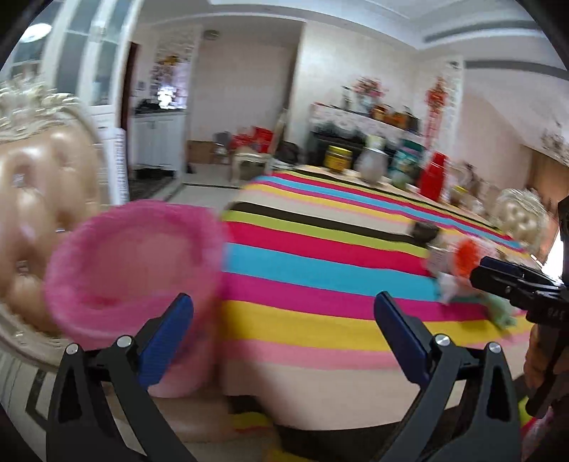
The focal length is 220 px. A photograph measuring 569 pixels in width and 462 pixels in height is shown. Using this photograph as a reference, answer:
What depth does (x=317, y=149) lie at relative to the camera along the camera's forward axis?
222.8cm

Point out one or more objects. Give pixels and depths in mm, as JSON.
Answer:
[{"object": "pink-lined bin", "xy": [132, 270], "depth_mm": 274}, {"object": "striped tablecloth", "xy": [320, 270], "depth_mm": 298}]

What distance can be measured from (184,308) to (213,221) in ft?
0.544

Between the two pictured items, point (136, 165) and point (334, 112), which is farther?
point (136, 165)

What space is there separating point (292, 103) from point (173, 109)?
1.727 meters

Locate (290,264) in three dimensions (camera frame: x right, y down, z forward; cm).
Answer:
(1.0, 4.2, 30.0)

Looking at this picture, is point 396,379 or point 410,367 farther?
point 396,379

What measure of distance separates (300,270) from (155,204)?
22.2 centimetres

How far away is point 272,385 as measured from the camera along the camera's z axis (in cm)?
15.2

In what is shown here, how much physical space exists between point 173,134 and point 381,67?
9.922ft

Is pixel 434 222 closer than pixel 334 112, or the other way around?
pixel 434 222

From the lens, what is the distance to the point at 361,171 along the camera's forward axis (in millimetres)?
849

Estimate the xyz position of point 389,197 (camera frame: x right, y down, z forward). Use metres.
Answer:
(0.377, -0.129, 0.713)

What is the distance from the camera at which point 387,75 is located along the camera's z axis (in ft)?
7.192

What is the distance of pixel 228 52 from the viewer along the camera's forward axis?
2.827m

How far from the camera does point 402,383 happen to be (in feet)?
0.495

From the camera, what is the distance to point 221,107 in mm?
3394

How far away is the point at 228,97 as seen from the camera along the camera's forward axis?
10.825 ft
